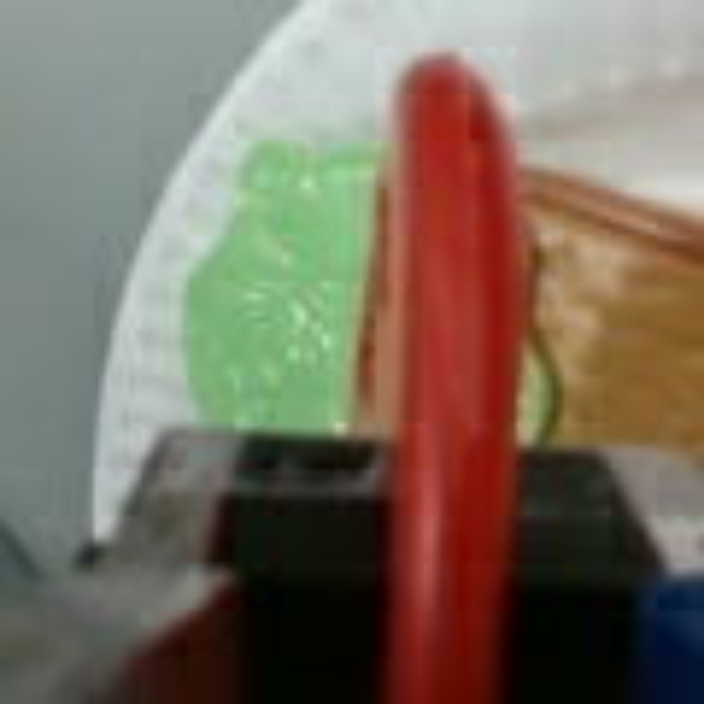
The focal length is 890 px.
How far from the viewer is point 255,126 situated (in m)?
0.15

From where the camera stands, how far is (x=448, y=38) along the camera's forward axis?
128 mm

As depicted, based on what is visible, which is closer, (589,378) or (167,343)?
(589,378)

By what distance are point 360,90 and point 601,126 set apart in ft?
0.12

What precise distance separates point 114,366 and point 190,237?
1.27 inches

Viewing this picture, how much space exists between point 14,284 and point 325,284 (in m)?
0.11

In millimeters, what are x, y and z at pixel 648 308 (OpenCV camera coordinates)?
(34, -9, 114)

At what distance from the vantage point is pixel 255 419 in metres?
0.15

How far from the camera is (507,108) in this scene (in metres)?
0.13

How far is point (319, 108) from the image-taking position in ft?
0.46

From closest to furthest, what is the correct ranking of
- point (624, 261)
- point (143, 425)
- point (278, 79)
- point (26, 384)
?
point (624, 261) → point (278, 79) → point (143, 425) → point (26, 384)

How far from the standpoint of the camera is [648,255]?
11.3cm

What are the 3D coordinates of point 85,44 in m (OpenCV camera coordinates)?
(-0.064, -0.073, 0.197)

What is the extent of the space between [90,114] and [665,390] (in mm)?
145

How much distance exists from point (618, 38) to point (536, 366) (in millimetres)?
44

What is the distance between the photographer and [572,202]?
11.8 centimetres

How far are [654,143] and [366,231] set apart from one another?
0.04 meters

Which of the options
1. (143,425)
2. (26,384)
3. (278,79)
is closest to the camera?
(278,79)

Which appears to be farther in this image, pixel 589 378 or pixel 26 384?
pixel 26 384

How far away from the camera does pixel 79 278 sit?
0.686 ft

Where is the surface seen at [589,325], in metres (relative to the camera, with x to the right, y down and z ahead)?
(0.028, -0.007, 0.118)

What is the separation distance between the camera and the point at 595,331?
0.12 m

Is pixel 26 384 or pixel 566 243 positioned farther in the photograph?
pixel 26 384
